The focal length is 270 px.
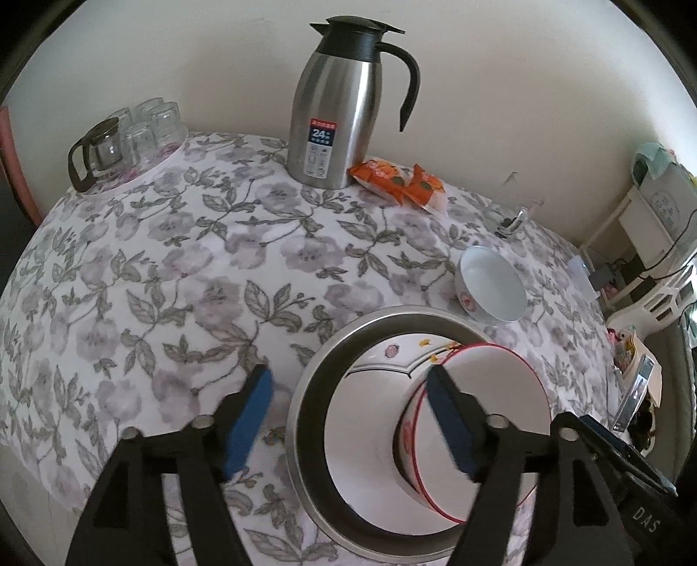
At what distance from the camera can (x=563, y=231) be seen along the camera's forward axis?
1.859 feet

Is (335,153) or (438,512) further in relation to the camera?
(335,153)

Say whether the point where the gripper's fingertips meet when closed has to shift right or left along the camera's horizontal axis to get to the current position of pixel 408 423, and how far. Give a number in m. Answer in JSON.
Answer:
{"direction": "right", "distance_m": 0.033}

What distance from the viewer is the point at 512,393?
0.495 feet

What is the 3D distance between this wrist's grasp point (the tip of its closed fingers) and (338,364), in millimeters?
78

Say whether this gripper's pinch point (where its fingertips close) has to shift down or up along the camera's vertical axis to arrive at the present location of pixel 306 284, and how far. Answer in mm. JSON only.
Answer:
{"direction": "up", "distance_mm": 52}

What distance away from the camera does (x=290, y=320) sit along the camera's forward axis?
0.278m

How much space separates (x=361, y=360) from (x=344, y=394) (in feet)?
0.106

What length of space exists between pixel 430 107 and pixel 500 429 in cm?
53.9

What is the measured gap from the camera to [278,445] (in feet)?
0.698

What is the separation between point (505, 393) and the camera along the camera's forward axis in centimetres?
15.2

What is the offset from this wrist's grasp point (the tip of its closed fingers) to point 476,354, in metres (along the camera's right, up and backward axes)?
(0.081, 0.000, -0.020)

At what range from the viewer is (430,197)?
390 mm

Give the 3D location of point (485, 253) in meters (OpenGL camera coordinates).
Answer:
(0.193, 0.064, -0.333)

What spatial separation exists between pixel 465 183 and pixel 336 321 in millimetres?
468

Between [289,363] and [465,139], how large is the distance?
1.735ft

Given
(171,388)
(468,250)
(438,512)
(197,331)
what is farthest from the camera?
(468,250)

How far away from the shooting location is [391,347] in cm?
23.2

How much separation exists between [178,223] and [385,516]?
407 millimetres

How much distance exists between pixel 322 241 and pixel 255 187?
150 millimetres

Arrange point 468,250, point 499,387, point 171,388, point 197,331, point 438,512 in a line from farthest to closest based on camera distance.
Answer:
1. point 468,250
2. point 197,331
3. point 171,388
4. point 499,387
5. point 438,512

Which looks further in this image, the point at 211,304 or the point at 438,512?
the point at 211,304

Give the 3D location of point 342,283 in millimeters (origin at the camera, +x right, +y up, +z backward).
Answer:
(-6, 19, -315)

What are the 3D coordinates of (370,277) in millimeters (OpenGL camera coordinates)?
(29, 26, -327)

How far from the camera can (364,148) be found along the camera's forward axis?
366mm

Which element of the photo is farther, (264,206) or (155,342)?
(264,206)

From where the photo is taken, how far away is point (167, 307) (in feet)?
0.819
